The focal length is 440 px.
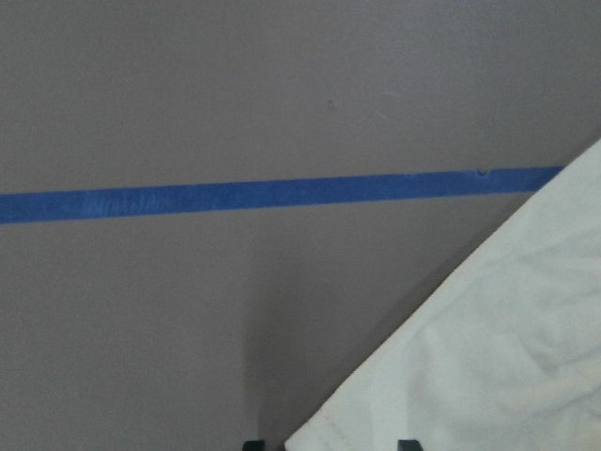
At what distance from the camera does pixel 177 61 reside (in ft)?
0.516

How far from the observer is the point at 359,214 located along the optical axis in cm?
16.7

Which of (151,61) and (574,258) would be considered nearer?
(151,61)

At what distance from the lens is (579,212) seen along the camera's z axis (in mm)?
181

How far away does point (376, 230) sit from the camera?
6.60 inches

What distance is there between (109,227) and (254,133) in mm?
61

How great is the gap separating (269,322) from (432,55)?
4.84 inches

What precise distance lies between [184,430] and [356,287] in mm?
79

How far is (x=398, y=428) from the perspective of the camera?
163 millimetres

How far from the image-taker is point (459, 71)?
17.7 cm

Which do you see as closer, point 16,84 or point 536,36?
point 16,84

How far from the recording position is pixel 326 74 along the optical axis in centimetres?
16.7

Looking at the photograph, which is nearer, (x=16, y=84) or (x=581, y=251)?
(x=16, y=84)

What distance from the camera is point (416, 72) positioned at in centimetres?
17.3

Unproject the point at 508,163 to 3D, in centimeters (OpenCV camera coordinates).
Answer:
(8.5, -2.7, 17.9)

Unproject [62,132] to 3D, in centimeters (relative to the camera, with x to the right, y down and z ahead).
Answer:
(-8.2, -3.3, 14.9)

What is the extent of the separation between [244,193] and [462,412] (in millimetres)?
118

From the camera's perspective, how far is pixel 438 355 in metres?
0.167

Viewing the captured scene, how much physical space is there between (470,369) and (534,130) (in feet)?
0.334

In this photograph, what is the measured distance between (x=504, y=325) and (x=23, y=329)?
0.176 meters

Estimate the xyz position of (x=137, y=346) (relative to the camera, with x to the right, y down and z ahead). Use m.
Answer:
(-0.056, 0.041, 0.151)
